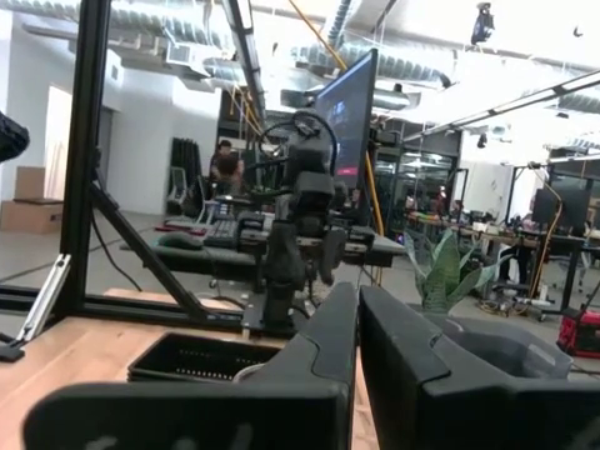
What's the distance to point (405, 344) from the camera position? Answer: 6.9 cm
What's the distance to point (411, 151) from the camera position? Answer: 487.4 cm
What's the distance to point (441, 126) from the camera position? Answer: 477.4 cm
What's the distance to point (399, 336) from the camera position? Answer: 7.1 cm
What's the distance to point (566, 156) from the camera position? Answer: 455.9 cm
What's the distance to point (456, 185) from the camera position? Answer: 479.8 cm
